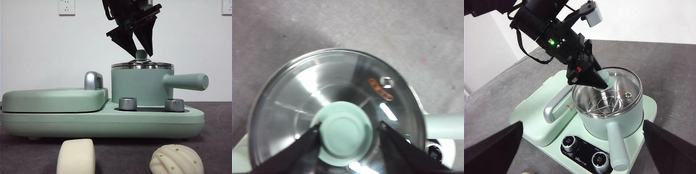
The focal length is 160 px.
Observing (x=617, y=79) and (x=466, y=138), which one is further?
(x=466, y=138)

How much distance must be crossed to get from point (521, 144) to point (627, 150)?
12.65 inches

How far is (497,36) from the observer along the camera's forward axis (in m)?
1.434

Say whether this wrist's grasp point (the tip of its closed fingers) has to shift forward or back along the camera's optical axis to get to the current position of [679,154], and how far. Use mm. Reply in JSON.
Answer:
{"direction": "back", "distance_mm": 41}

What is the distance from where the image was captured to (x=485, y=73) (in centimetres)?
144.3

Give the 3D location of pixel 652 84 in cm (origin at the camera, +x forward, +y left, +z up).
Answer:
(53.8, -22.9, 0.8)

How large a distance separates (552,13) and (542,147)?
1.000 feet

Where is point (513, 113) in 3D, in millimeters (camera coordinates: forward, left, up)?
(480, 203, -78)

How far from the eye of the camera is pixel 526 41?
4.354 ft

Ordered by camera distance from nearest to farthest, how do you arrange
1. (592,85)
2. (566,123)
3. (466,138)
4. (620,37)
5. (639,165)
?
(592,85)
(639,165)
(566,123)
(466,138)
(620,37)

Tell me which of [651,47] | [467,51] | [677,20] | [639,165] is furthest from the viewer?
[467,51]

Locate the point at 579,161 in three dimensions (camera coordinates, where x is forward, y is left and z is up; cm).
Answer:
(34.9, 0.7, -16.0)

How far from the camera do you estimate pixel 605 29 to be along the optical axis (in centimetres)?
84.0

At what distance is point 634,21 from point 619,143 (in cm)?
60.5

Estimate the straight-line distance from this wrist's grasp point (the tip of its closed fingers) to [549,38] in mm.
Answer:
203

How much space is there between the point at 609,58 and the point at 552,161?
47.9 centimetres

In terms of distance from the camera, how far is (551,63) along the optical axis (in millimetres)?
846

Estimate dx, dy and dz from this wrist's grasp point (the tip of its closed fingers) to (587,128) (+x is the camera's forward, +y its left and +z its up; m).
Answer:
(0.261, -0.011, -0.069)

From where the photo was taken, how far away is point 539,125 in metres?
0.414

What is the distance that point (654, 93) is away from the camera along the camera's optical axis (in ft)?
1.654

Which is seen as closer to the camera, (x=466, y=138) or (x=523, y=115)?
(x=523, y=115)

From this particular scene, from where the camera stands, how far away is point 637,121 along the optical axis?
35.4 cm

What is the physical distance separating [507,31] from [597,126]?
136.7 centimetres

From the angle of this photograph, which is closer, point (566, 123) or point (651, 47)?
point (566, 123)

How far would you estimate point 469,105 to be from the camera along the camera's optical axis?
2.435ft

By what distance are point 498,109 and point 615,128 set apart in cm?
53.2

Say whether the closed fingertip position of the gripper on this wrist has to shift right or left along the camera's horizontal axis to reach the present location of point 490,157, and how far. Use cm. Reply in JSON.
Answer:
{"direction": "left", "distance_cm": 4.9}
